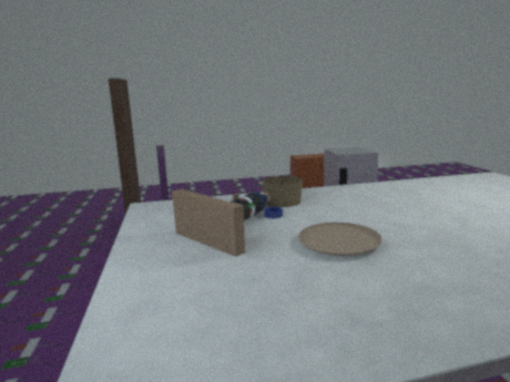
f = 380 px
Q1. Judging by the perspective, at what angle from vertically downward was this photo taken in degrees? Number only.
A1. 75

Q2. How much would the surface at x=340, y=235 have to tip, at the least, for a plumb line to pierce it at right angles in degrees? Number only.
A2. 0

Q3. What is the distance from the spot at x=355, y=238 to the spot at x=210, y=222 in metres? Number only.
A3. 0.35

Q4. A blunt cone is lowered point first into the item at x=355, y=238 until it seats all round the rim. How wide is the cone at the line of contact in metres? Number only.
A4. 0.20

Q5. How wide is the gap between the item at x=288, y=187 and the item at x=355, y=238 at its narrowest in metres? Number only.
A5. 0.21

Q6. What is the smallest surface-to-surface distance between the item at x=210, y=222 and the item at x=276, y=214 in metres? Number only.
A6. 0.21

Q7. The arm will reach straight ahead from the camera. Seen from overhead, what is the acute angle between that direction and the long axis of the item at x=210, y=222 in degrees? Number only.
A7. 44

